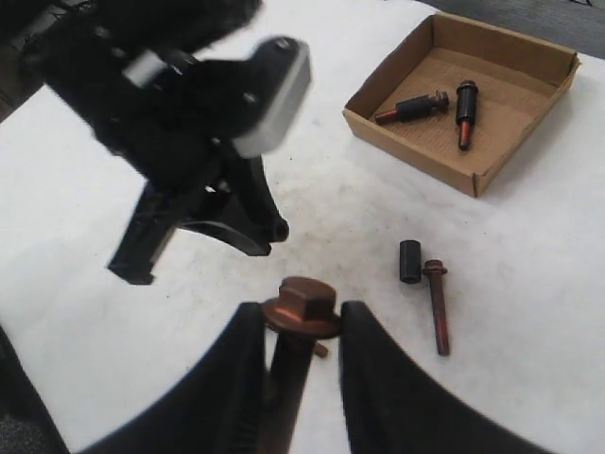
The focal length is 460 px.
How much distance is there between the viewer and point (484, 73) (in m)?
0.482

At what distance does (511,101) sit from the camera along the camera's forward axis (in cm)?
45.6

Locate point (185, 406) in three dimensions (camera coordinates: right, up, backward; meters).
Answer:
(-0.018, -0.031, -0.071)

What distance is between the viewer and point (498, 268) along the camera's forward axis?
1.260ft

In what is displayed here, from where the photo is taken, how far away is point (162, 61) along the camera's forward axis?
24.5 centimetres

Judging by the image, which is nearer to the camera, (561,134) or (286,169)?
(561,134)

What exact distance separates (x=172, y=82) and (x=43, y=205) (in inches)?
17.86

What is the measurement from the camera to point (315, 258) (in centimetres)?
44.3

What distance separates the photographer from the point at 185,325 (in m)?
0.453

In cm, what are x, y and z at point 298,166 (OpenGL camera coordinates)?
(-0.5, 4.2, -50.4)

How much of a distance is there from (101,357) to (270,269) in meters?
0.192

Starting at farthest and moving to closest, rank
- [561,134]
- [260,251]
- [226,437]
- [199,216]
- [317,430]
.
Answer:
[561,134]
[317,430]
[260,251]
[199,216]
[226,437]

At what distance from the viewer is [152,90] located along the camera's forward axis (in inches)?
9.59

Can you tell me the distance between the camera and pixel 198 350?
0.435 metres

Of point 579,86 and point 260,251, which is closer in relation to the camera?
point 260,251

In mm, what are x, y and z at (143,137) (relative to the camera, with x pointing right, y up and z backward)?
(-83, 35, -243)

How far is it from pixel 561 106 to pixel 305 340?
427 mm

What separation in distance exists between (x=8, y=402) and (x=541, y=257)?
52.3 centimetres

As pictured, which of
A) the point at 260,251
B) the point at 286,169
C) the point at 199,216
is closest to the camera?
the point at 199,216

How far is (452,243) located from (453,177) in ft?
0.193

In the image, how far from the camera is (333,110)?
0.527 m

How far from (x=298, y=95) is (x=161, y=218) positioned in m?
0.101
